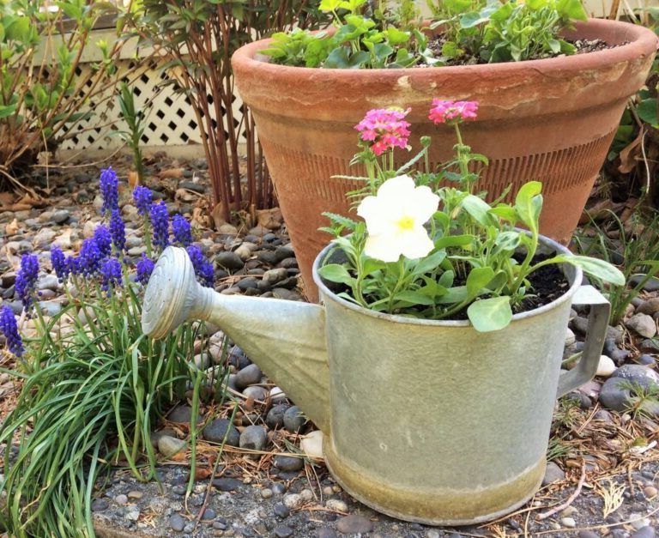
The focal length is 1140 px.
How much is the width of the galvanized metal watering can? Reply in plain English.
32 cm, roughly.
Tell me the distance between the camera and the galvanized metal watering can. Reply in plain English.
84 cm from the camera.
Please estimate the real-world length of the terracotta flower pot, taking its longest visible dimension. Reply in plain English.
It measures roughly 34 cm.
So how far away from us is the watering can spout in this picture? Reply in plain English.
I'd estimate 91 cm.
